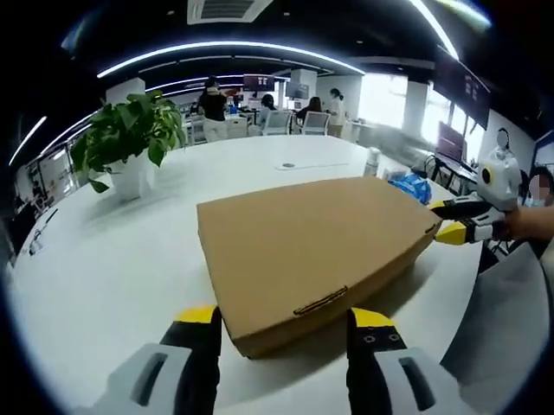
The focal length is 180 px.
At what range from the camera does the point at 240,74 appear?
4.334m

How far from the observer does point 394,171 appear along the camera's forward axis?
0.452m

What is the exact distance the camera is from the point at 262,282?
0.356 ft

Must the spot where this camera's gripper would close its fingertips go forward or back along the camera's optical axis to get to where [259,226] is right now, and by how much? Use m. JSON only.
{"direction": "forward", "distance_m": 0.028}

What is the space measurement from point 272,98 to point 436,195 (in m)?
2.666

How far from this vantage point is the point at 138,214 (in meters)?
0.323

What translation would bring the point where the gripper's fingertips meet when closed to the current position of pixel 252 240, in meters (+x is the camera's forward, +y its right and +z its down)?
(0.014, -0.023, -0.038)

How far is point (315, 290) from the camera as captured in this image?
0.343 ft

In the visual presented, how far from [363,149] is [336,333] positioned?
104.4 centimetres

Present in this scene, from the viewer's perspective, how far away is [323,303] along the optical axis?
0.099 metres

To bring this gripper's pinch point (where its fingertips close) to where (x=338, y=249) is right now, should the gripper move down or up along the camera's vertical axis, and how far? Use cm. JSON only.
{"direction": "up", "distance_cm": 3.1}

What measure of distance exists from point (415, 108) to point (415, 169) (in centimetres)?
417.8

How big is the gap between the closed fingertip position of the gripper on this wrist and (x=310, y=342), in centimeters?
8.6

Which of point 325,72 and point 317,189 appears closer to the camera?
point 317,189

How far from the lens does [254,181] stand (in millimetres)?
457

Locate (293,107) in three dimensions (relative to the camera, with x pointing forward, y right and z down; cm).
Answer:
(313.0, 15.3, -234.6)

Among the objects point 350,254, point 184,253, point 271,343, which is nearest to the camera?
point 271,343

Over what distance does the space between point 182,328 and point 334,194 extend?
0.192 m

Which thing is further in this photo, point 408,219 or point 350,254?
point 408,219

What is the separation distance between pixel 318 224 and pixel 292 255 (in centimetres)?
4.4

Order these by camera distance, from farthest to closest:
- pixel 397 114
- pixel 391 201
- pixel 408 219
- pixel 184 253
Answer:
1. pixel 397 114
2. pixel 184 253
3. pixel 391 201
4. pixel 408 219

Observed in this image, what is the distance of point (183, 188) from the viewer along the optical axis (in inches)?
16.81

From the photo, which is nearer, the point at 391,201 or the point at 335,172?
the point at 391,201

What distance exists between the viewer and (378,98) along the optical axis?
11.687ft

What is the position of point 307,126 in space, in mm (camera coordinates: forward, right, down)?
(2609, 357, -1562)

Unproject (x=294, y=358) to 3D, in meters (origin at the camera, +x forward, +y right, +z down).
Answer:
(0.146, 0.009, 0.133)

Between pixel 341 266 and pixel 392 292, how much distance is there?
0.503 feet
